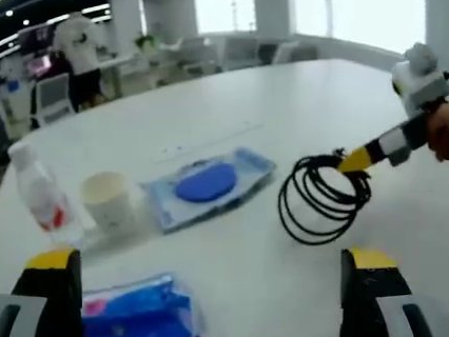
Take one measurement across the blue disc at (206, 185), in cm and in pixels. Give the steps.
Physical size ≈ 10.6 cm
Endpoints: (180, 198), (236, 171)
Apparent size = √((236 − 180)² + (198 − 171)²) = 62 px
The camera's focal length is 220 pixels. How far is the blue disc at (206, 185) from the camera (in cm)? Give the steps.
Depth = focal length × physical size / apparent size = 220 × 10.6 / 62 = 37.6 cm
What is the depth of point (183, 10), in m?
4.184
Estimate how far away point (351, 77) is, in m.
1.036
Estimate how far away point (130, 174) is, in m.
0.427
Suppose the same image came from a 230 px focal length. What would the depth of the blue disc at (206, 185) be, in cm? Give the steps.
Depth = focal length × physical size / apparent size = 230 × 10.6 / 62 = 39.3 cm
